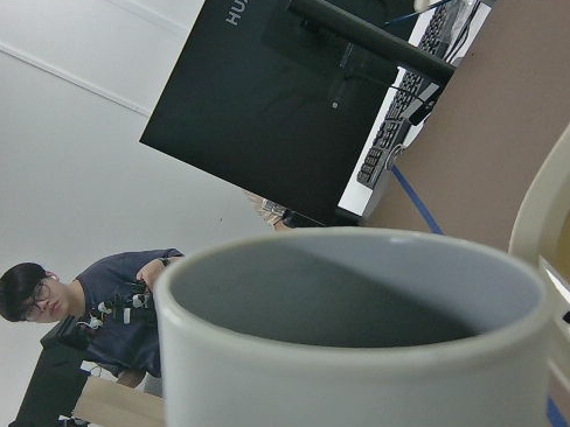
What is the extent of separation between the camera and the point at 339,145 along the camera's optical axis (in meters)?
0.844

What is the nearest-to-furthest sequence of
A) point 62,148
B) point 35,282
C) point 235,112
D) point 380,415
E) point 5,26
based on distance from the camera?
1. point 380,415
2. point 235,112
3. point 35,282
4. point 5,26
5. point 62,148

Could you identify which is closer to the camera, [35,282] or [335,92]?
[335,92]

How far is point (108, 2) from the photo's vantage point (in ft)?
8.040

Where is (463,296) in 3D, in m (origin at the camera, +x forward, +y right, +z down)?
(0.144, 0.047, 0.022)

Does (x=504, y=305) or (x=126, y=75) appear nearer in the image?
(x=504, y=305)

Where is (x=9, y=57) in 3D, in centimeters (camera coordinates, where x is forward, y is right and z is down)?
(252.9, -128.8, -73.1)

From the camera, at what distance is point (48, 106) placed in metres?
2.616

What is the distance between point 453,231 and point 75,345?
1.360m

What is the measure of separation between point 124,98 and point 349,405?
271.1cm

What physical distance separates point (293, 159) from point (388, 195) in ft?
0.541

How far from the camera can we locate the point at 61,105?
2616mm

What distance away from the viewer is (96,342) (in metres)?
2.016

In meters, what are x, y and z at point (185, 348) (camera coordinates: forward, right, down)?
(0.101, -0.018, 0.025)

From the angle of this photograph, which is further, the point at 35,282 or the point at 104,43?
the point at 104,43

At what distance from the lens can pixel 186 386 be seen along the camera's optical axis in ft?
0.338

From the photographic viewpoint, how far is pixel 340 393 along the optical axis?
86 mm

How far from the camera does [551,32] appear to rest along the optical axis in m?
0.514

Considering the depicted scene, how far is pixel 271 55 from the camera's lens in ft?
2.648

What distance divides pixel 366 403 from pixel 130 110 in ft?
8.904

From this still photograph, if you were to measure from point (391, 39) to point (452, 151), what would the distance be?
0.759 ft

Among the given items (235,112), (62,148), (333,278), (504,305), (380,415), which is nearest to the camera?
(380,415)

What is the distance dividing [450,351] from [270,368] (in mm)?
29
